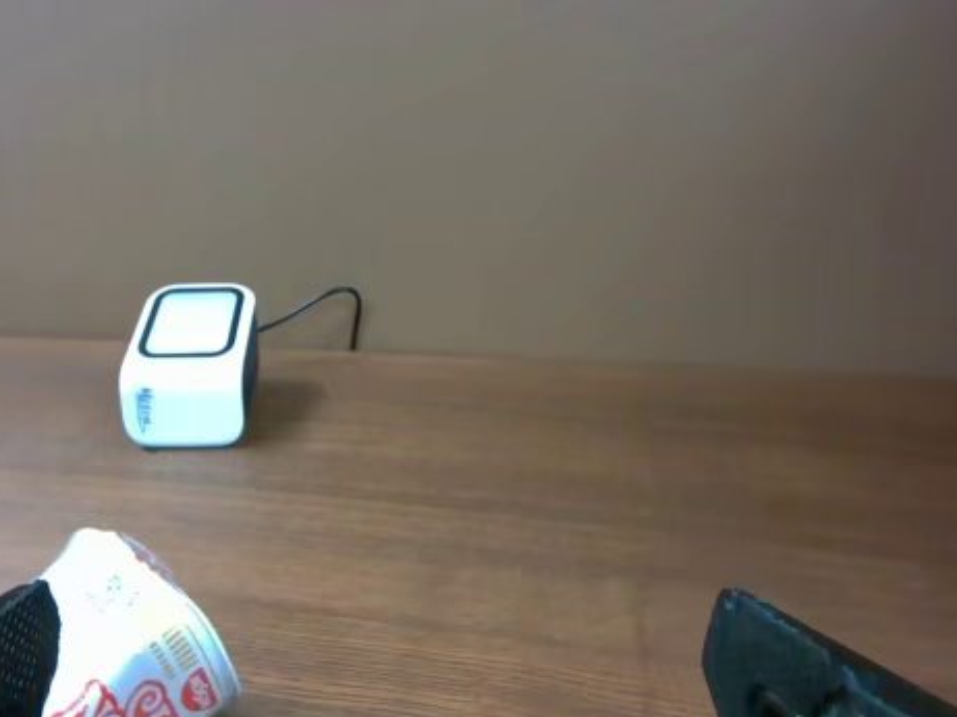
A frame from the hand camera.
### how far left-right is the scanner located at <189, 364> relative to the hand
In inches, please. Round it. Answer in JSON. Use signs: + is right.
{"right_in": -5}

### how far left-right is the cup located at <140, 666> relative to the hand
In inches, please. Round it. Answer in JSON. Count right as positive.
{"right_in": -3}

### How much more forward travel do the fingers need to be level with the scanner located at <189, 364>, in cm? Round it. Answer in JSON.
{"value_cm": 37}

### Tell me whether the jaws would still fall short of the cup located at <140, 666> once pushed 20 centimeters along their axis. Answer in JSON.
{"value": false}

